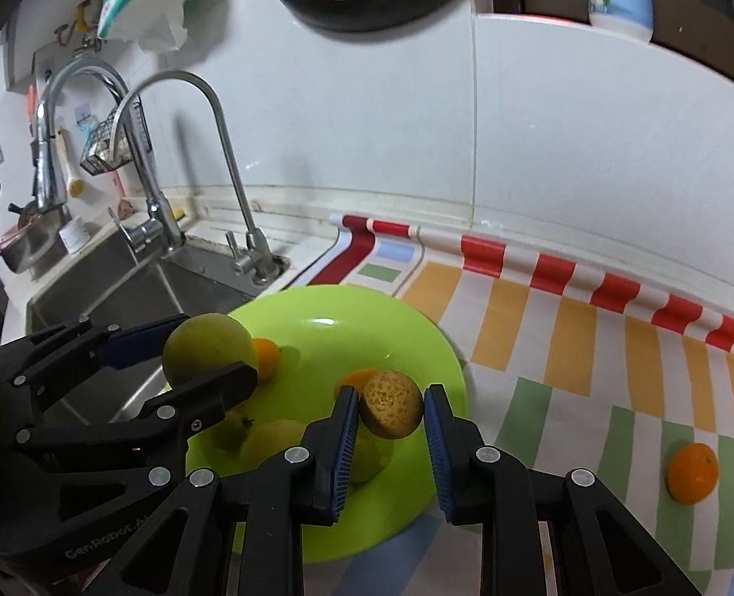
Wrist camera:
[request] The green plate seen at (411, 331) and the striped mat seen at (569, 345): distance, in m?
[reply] ~0.130 metres.
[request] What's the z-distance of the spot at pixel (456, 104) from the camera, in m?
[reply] ~0.234 metres.
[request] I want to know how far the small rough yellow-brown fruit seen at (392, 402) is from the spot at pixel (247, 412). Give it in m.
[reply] ~0.145 metres.
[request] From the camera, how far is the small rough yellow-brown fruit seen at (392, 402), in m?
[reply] ~0.106 metres.
